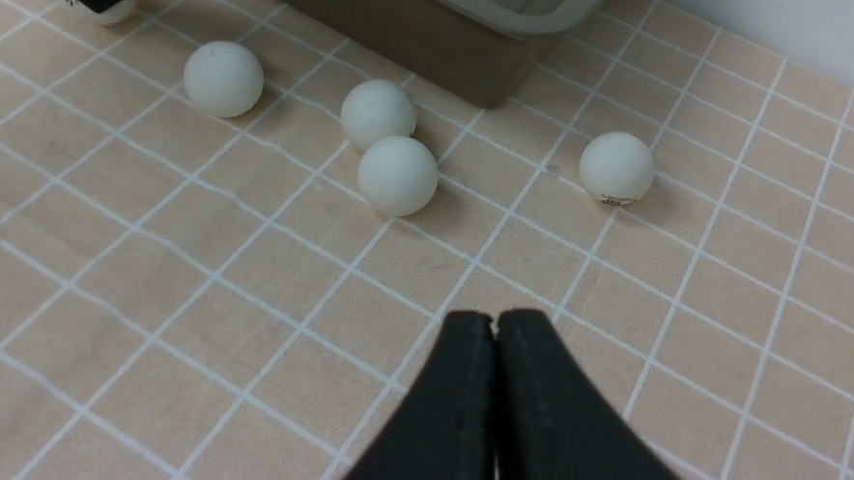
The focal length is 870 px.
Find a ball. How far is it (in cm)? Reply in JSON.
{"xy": [222, 75], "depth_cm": 44.8}
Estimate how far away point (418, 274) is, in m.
0.424
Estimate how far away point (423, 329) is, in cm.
40.4
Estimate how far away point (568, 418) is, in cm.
8.5
